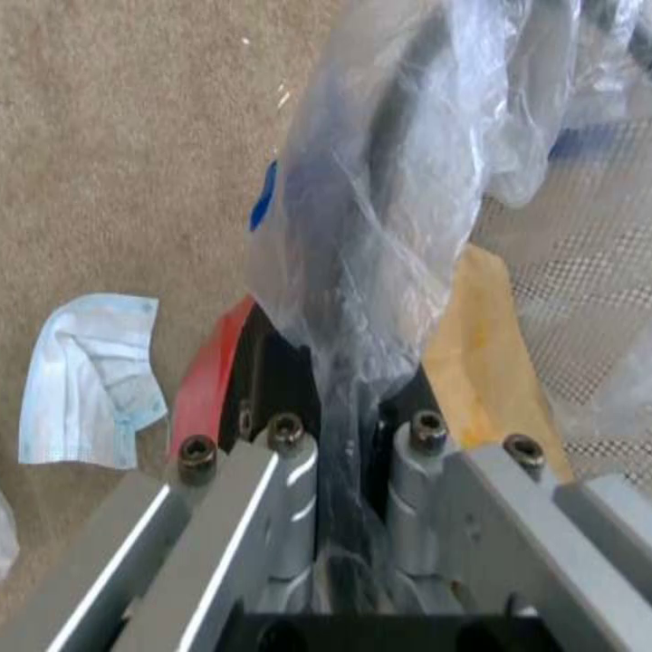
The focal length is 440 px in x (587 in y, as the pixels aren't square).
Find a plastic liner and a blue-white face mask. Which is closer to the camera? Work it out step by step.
Plastic liner: pixel (385, 220), depth ≈ 10.4 cm
Blue-white face mask: pixel (92, 392), depth ≈ 36.0 cm
Compare the depths: 10.4 < 36.0
Answer: plastic liner
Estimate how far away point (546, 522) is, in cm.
6.9
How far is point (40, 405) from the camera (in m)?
0.328
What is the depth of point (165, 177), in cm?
42.2
